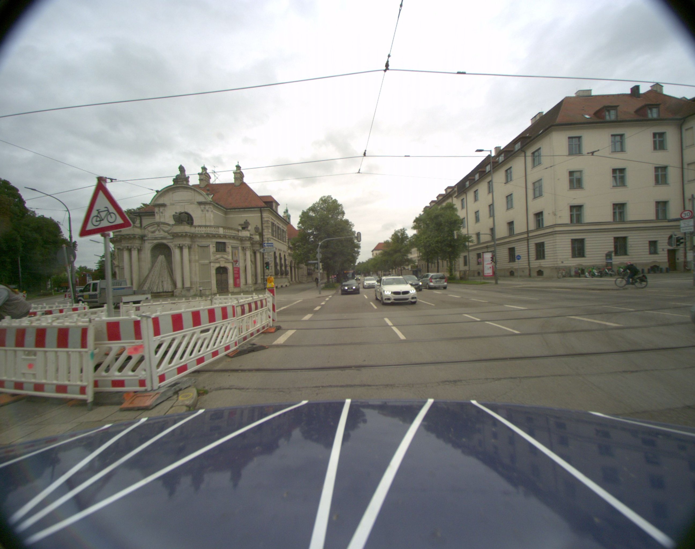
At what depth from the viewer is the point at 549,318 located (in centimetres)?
849

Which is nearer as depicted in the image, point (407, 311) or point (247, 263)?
point (407, 311)

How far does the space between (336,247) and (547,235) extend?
87.4 ft

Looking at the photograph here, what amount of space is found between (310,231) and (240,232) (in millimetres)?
9113

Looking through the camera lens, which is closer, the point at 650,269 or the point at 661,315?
the point at 661,315

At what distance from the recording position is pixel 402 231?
75.6 m

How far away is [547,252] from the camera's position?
30988 millimetres

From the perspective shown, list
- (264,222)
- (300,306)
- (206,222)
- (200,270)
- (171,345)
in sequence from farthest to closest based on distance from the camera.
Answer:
(264,222) > (206,222) > (200,270) > (300,306) > (171,345)

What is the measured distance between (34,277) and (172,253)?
74.9 m

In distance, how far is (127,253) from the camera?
27453 mm

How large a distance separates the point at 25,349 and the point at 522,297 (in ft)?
65.9

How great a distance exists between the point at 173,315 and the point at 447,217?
3838cm

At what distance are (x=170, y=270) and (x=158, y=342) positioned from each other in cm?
3082

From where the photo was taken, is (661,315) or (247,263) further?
(247,263)

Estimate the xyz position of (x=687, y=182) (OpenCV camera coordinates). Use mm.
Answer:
(40049, -11207, 28888)

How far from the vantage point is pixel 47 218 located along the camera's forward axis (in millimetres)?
68470

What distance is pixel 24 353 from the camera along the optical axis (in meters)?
3.11

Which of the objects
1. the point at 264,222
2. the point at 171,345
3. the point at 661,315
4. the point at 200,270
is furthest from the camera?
the point at 264,222

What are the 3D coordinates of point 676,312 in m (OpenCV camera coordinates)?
(11.83, 1.27, 8.83)

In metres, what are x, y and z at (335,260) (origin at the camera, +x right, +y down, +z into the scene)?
(-1.75, -2.25, 33.06)

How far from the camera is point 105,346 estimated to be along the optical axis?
305cm

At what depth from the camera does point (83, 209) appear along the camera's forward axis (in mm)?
3245

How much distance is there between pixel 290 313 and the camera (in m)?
12.0
